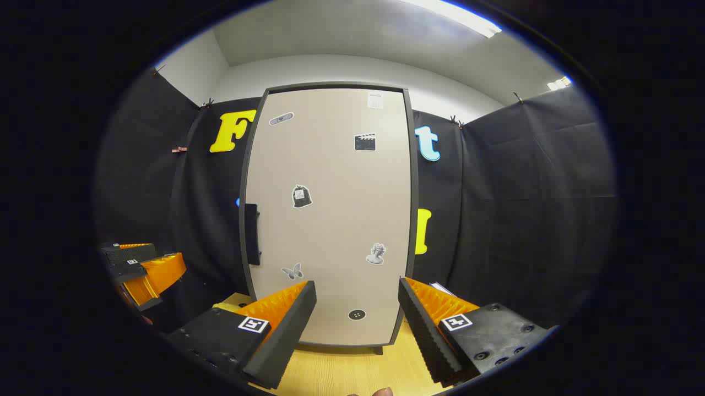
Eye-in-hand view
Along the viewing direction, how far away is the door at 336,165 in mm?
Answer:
Around 349mm.
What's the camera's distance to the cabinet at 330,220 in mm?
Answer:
Roughly 349mm.
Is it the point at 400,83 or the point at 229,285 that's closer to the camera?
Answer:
Looks like the point at 229,285.
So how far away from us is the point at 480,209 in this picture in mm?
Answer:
843mm.
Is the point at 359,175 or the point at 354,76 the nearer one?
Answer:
The point at 359,175, I think.
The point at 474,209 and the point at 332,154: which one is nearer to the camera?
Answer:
That's the point at 332,154.
